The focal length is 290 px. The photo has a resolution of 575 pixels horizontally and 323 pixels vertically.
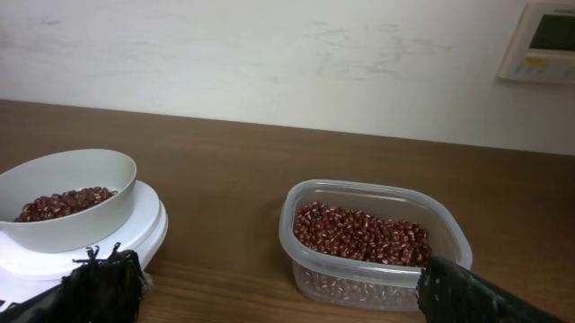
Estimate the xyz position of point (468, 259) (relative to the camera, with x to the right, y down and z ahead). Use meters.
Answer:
(0.148, 0.080, 0.234)

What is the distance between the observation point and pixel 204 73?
1.946 feet

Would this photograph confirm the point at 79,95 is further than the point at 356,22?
Yes

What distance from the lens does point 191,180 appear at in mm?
430

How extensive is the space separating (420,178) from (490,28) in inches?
11.60

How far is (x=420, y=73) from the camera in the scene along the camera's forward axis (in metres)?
0.552

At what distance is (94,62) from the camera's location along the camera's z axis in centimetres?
60.5

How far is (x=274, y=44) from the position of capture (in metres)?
0.553

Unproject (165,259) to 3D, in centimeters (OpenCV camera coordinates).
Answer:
(-12.4, 10.3, 30.2)

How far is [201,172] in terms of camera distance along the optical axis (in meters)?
0.451

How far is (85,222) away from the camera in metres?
0.240

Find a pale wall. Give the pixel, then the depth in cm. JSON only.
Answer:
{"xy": [269, 54], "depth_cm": 56.3}

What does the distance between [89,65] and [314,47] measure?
0.472 m

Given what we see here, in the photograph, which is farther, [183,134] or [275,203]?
[183,134]

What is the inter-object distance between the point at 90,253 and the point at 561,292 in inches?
17.87

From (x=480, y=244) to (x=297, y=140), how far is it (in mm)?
339

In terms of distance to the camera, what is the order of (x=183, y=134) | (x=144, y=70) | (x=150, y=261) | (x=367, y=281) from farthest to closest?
(x=144, y=70)
(x=183, y=134)
(x=150, y=261)
(x=367, y=281)

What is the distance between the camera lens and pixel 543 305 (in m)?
0.285
